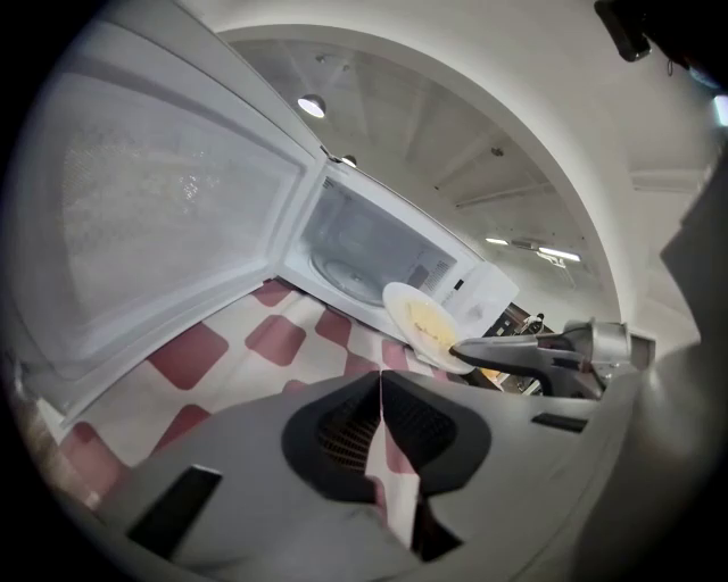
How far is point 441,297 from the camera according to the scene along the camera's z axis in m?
0.318

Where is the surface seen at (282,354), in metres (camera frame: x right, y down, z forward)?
(-0.116, 0.086, 0.203)

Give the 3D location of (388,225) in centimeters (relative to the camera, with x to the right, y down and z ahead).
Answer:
(5.2, -19.0, 49.7)

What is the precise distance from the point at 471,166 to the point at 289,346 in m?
3.745

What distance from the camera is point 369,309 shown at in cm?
34.6

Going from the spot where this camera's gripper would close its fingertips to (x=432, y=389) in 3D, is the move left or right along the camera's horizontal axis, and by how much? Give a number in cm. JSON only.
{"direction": "right", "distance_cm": 2.2}

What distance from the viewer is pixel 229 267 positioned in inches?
7.29

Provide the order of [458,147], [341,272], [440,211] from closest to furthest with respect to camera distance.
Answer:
[341,272], [458,147], [440,211]

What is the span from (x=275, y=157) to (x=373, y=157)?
461.1 centimetres

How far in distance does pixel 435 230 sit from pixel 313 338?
268mm

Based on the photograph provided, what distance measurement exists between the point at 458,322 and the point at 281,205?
35.7 centimetres

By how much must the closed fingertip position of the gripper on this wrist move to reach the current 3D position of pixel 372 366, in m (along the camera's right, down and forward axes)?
(-0.005, 0.080, 0.169)

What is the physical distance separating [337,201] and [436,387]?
1.589ft

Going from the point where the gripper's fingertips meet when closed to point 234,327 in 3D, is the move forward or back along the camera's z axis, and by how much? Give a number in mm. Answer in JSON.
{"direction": "forward", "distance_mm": 76}

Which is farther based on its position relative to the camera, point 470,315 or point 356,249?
point 356,249

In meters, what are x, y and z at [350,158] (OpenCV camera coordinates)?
(-0.487, -3.152, 3.554)

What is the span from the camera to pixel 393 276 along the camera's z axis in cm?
56.4

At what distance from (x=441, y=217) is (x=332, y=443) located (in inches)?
197.77

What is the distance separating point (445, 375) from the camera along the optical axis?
355 mm

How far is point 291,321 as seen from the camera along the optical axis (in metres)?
0.261

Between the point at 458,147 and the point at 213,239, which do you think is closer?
the point at 213,239

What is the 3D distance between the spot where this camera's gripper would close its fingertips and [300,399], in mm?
58

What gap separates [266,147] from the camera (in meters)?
0.121

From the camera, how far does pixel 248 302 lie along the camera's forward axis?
23.4 cm

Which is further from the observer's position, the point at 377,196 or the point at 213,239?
the point at 377,196

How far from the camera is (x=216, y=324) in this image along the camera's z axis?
0.171 meters

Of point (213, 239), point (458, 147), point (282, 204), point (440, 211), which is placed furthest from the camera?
point (440, 211)
